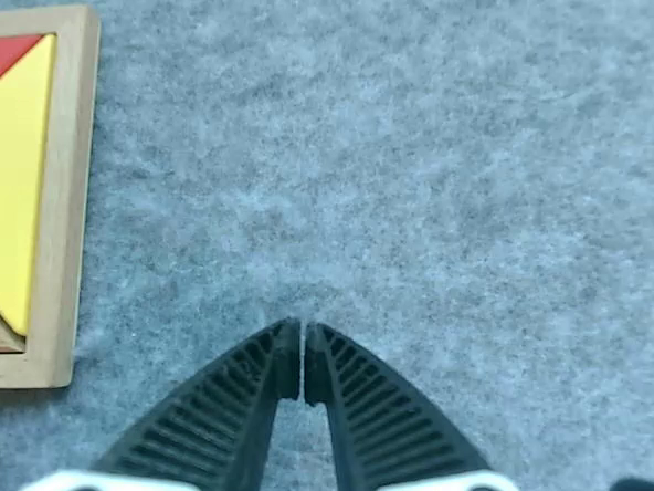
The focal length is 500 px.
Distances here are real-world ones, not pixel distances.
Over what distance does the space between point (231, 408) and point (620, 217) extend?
0.115m

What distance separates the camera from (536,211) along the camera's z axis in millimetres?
140

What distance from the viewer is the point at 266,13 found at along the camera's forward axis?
0.162m

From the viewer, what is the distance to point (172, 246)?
0.489ft

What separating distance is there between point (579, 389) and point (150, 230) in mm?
128

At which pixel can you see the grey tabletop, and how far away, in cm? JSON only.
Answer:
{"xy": [463, 195], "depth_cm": 14.3}

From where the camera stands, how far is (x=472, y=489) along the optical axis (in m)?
0.077

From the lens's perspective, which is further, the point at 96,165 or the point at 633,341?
the point at 96,165

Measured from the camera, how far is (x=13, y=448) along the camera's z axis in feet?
0.469

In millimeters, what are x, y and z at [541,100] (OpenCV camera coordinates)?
(63, -43, 146)

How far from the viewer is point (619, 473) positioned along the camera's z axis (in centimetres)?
12.7

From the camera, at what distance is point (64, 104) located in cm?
15.2

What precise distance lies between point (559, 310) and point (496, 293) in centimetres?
1.7

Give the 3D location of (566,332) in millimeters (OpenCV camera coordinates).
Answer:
(64, 23, 134)

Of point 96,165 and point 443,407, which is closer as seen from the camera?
point 443,407

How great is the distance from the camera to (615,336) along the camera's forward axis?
0.133 m

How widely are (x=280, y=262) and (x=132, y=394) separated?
5.6cm
